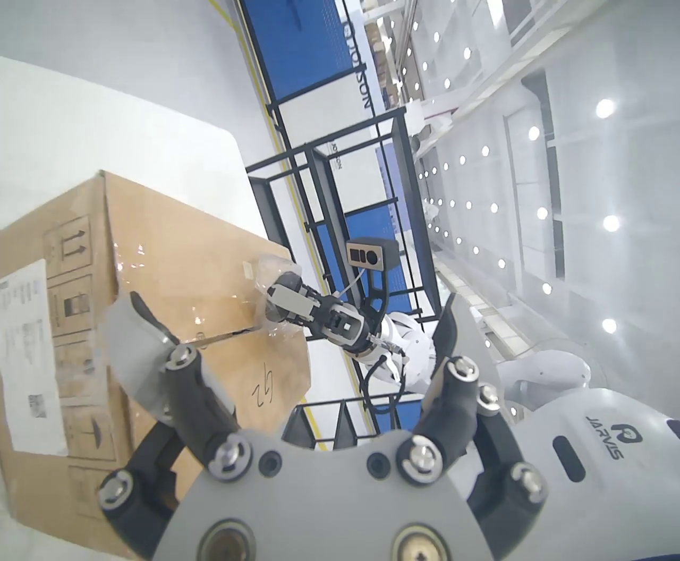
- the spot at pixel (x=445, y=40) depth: 4.149 metres.
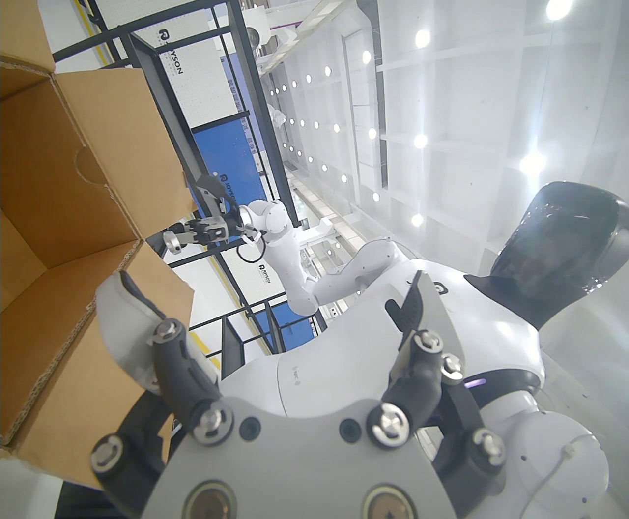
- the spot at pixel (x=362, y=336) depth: 0.433 metres.
